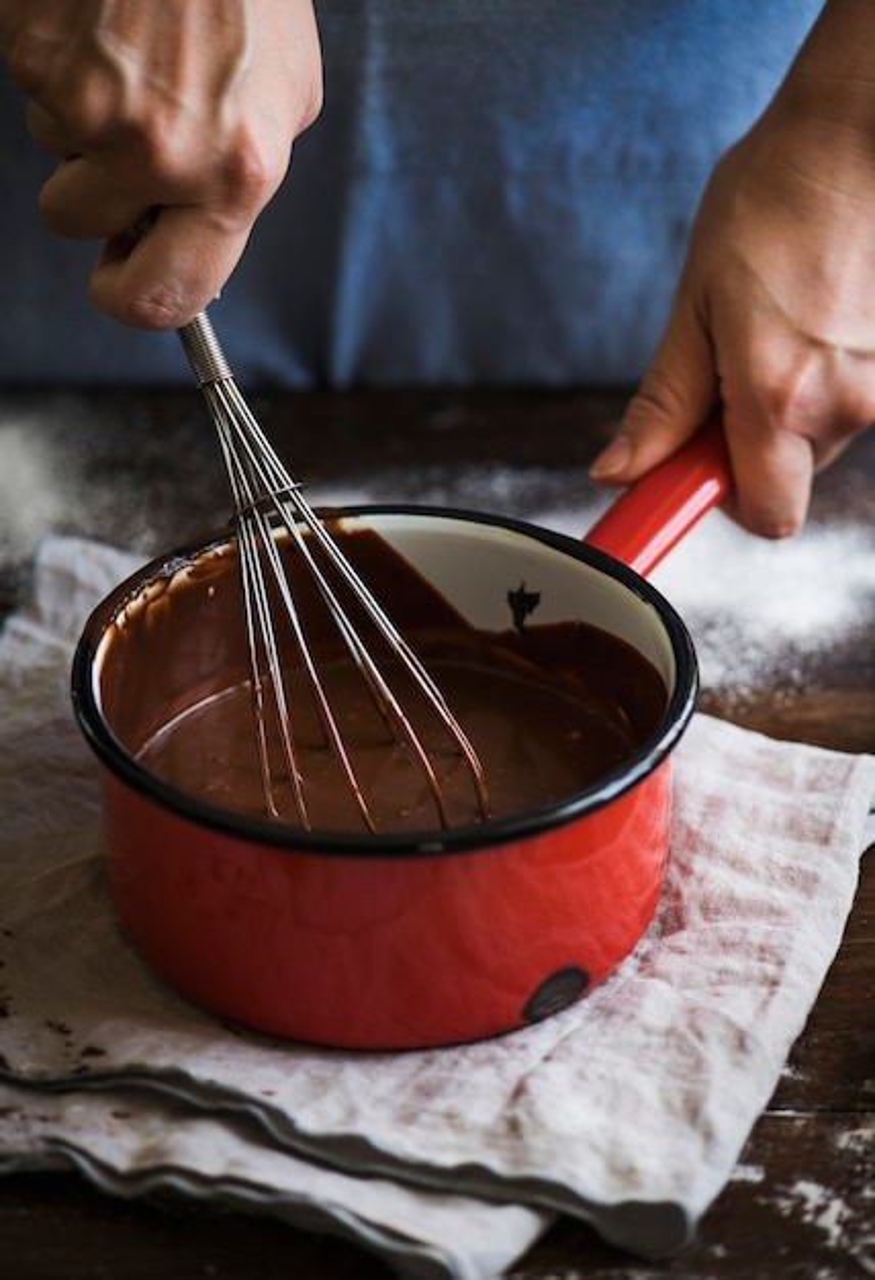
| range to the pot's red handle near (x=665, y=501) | 79.1 centimeters |
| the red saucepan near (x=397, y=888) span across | 15.9 centimeters |
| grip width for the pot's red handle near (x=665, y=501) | 2.1 centimeters |
